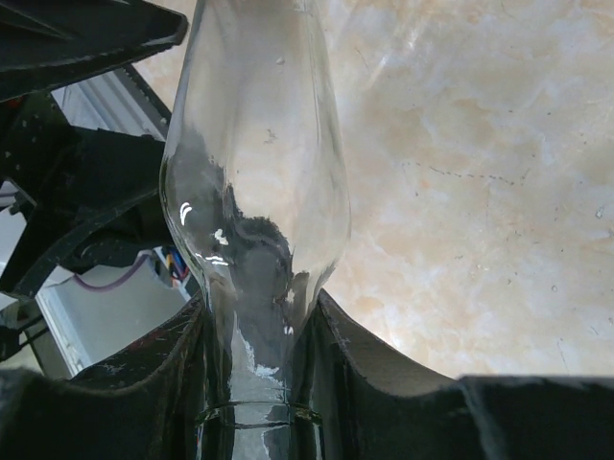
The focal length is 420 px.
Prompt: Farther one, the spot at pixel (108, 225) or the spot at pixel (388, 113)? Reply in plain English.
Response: Of the two, the spot at pixel (108, 225) and the spot at pixel (388, 113), the farther is the spot at pixel (108, 225).

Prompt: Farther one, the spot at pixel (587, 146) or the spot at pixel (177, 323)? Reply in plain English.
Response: Of the two, the spot at pixel (587, 146) and the spot at pixel (177, 323), the farther is the spot at pixel (587, 146).

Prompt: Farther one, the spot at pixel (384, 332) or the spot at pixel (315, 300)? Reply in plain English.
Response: Of the two, the spot at pixel (384, 332) and the spot at pixel (315, 300), the farther is the spot at pixel (384, 332).

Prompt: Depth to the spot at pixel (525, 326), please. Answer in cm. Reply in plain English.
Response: The spot at pixel (525, 326) sits 25.1 cm from the camera.

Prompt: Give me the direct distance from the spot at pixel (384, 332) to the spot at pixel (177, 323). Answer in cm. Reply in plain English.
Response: The 3D distance between the spot at pixel (384, 332) and the spot at pixel (177, 323) comes to 23.8 cm.

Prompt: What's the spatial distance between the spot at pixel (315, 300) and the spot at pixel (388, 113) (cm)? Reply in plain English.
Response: Measured in 3D, the distance from the spot at pixel (315, 300) to the spot at pixel (388, 113) is 19.6 cm.

